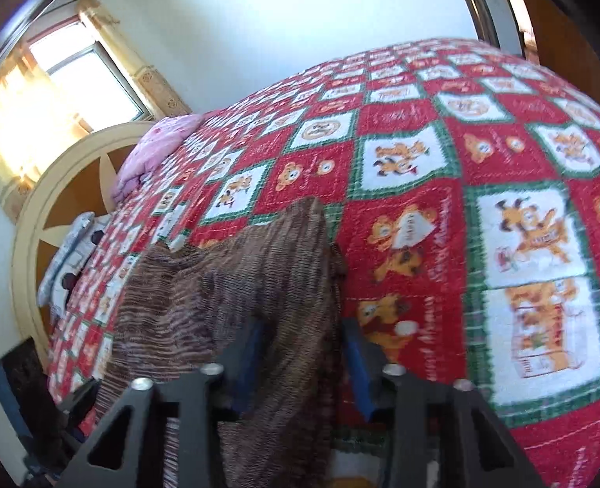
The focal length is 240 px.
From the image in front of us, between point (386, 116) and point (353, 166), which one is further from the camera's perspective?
point (386, 116)

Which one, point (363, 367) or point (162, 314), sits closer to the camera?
point (363, 367)

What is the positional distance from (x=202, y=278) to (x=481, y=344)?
15.8cm

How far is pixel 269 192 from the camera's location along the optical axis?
24.3 cm

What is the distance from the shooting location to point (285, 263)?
0.399ft

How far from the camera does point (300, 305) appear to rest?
110 millimetres

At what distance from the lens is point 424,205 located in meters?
0.143

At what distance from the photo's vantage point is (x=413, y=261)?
0.407ft

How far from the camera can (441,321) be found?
9.7 cm

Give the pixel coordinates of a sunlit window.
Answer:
[87,81]

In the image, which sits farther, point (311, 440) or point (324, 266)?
point (324, 266)

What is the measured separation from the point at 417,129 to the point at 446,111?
0.056 m

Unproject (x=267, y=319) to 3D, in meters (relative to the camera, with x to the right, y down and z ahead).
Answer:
(-0.015, 0.035, 0.109)

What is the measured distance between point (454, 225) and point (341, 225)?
7.9 cm

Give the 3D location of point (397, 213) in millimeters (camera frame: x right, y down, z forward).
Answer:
(65, -21, 151)

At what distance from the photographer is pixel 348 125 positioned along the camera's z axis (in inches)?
10.35

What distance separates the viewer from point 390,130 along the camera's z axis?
219 mm

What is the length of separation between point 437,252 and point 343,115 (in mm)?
245
